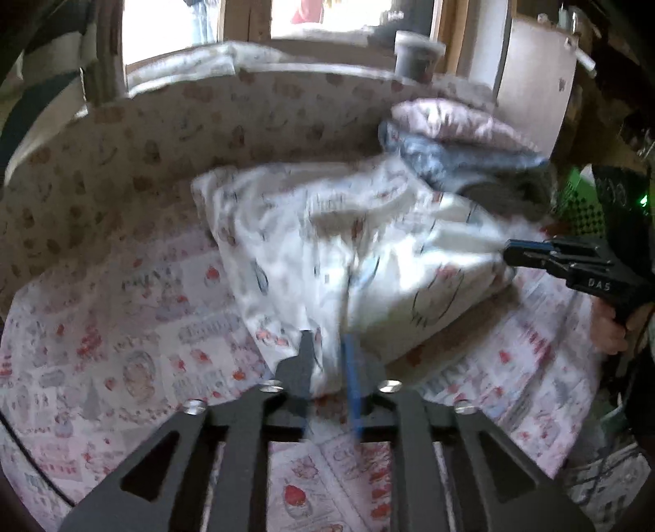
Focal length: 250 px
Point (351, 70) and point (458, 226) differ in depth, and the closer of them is point (458, 226).
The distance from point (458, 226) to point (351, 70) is 0.320 m.
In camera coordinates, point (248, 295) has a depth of 0.168 m.
